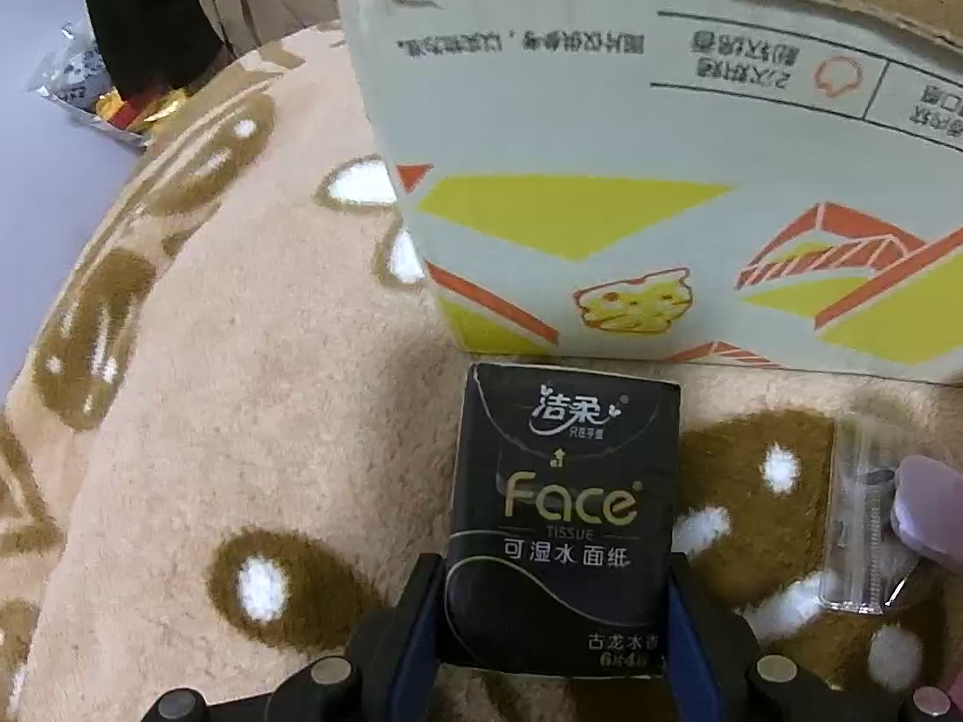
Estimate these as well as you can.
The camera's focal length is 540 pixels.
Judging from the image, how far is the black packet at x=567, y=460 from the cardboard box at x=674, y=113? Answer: 2.7 inches.
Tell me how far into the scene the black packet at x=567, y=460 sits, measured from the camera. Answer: 4.2 inches.
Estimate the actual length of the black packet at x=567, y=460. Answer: 2.5 inches.
